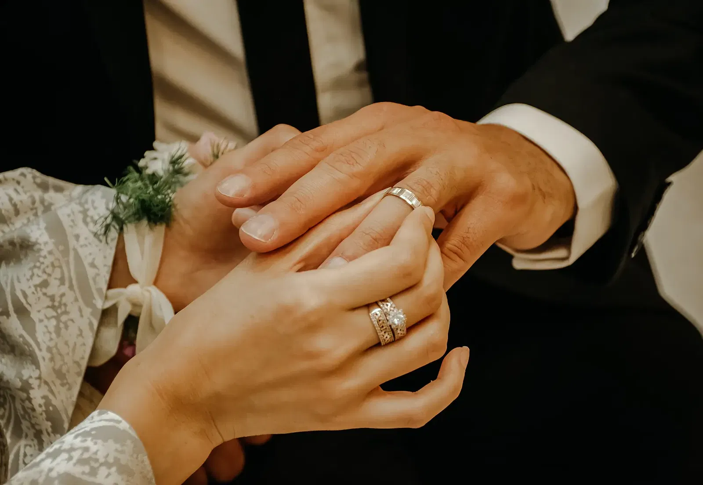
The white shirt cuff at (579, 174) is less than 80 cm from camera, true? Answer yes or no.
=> Yes.
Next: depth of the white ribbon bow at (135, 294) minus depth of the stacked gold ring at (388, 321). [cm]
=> 6.7 cm.
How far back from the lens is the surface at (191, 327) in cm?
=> 28.4 cm.
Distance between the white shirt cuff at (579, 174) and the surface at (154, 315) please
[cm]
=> 24.1 cm.
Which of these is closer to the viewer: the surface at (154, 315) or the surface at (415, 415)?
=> The surface at (415, 415).
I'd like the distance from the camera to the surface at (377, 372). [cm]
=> 27.8 cm.
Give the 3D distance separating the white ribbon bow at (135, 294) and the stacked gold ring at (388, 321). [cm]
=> 14.3 cm.
